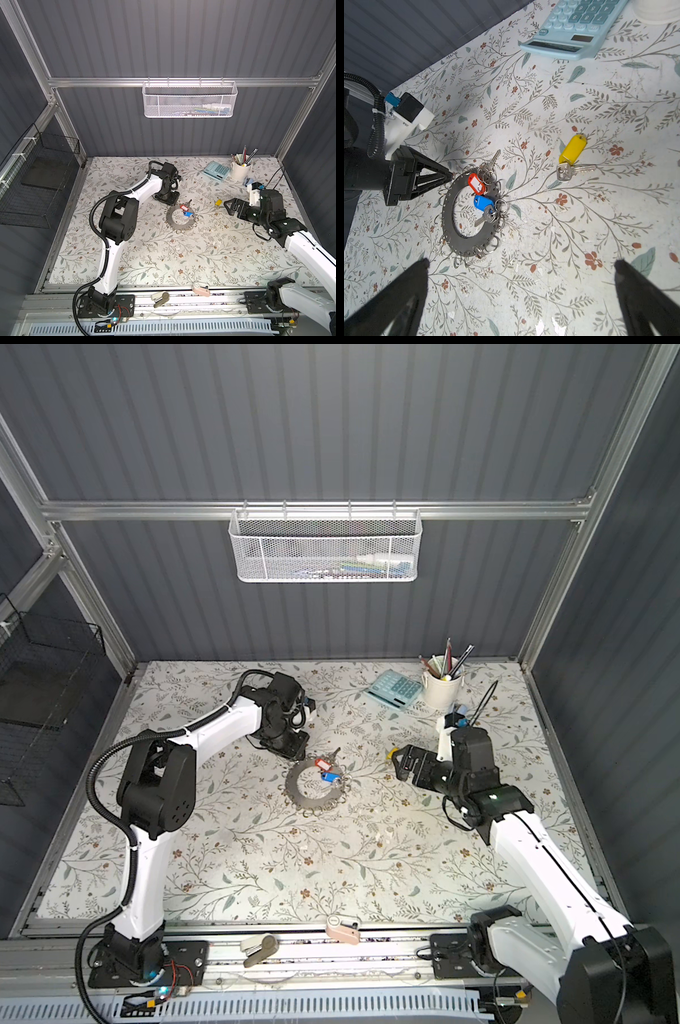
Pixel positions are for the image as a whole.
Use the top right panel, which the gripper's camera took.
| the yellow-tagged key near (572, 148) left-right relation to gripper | Right. |
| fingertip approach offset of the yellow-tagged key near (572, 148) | 0.182 meters. |
